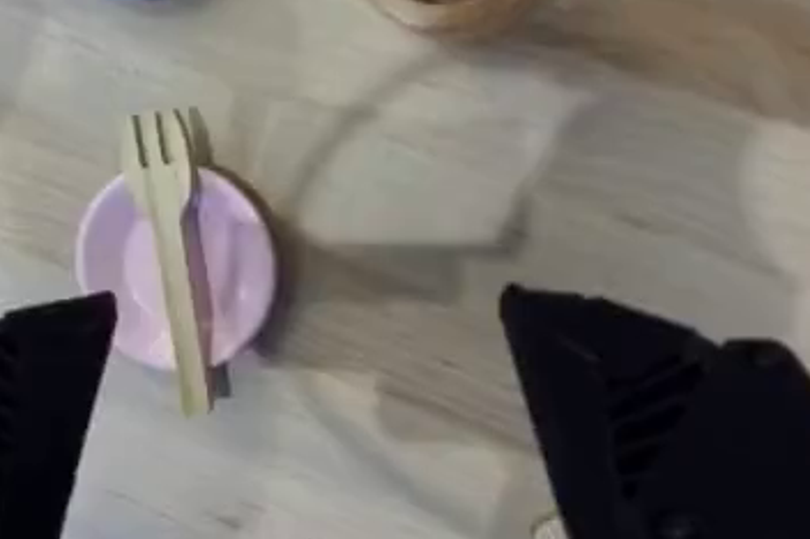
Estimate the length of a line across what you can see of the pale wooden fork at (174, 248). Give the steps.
Actual size ≈ 11.0 cm
Opposite edges: (148, 115), (206, 409)
Apparent size = √((206 − 148)² + (409 − 115)²) = 300 px
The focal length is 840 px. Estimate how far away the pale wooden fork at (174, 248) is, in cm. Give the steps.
Distance from the camera = focal length × actual size / apparent size = 840 × 11.0 / 300 = 30.8 cm
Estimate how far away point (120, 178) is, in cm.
31.3
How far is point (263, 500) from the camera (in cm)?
33.4
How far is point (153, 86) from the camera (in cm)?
31.5
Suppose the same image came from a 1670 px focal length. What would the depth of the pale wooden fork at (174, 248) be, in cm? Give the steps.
Distance from the camera = focal length × actual size / apparent size = 1670 × 11.0 / 300 = 61.2 cm
